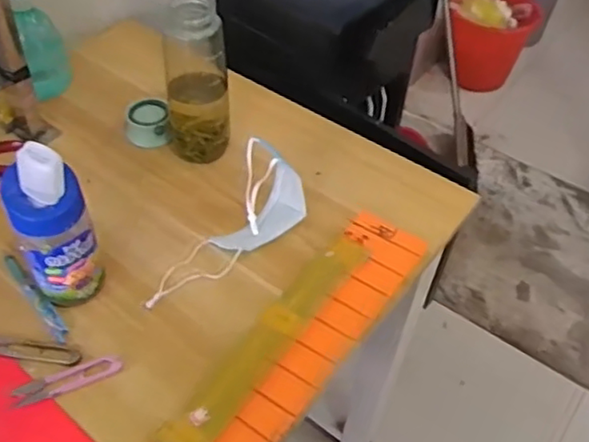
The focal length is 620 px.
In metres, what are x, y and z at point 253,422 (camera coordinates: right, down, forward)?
(-0.035, 0.172, 0.527)

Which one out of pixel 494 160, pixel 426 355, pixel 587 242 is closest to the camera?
pixel 426 355

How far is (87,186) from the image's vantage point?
0.73 meters

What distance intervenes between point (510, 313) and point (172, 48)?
1.13 metres

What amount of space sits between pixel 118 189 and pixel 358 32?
0.44 meters

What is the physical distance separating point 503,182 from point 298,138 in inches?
47.89

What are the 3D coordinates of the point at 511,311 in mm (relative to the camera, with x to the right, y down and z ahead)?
(517, 217, 1502)

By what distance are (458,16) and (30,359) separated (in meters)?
1.81

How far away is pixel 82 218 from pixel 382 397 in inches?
31.43

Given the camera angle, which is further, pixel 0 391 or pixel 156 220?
pixel 156 220

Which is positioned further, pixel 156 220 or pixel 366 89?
pixel 366 89

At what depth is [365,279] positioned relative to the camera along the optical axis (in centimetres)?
62.8

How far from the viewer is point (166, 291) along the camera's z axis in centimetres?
63.1

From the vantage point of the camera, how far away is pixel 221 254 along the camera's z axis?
0.66m

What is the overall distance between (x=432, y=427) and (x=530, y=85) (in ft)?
4.30

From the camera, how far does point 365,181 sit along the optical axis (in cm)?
77.2

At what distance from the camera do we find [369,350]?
1.19 meters

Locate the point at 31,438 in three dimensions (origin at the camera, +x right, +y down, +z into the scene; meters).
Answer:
(-0.225, 0.186, 0.517)

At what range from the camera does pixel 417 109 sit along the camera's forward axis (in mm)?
2130

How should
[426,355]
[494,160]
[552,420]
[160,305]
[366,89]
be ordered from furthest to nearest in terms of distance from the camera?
[494,160]
[426,355]
[552,420]
[366,89]
[160,305]

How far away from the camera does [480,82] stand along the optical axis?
2.11m

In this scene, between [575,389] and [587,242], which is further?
[587,242]

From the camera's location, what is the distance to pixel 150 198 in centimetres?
68.1
